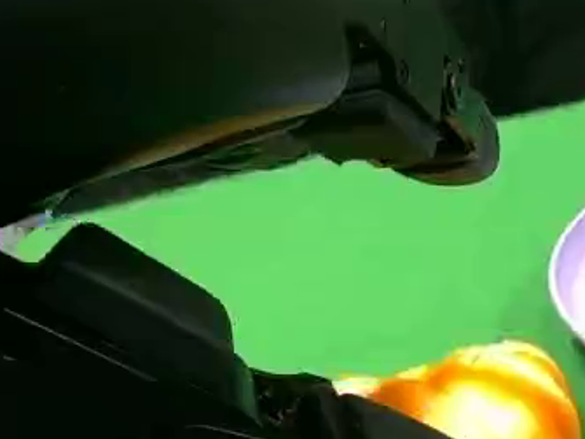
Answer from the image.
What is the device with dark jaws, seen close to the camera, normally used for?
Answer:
Grasping and holding objects
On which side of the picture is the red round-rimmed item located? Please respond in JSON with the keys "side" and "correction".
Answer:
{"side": "right", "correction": "The round-rimmed item is pale purple, not red."}
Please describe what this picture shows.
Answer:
The picture shows dark gripper parts close to the camera over a bright green surface, with a glossy, overexposed orange-yellow object at the bottom and part of a pale purple, round-rimmed item at the right edge.
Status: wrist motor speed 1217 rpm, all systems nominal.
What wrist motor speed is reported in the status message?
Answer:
1217 rpm
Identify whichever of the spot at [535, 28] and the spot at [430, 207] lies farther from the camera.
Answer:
the spot at [535, 28]
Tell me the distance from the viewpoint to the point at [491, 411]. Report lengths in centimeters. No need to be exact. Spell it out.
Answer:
nineteen centimetres
